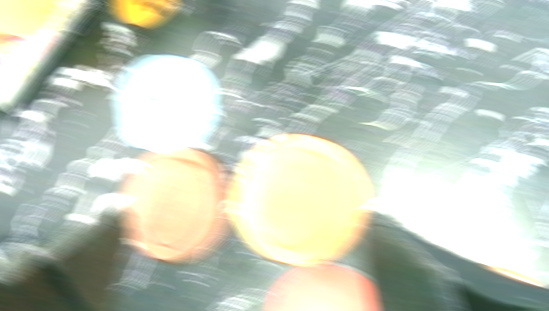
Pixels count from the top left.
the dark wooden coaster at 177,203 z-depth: 31.7 cm
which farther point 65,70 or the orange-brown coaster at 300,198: point 65,70
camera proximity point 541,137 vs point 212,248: point 541,137
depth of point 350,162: 28.4 cm
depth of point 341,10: 31.8 cm
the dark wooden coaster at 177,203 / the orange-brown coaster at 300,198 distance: 9.8 cm
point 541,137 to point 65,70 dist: 39.2 cm
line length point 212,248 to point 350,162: 11.9 cm
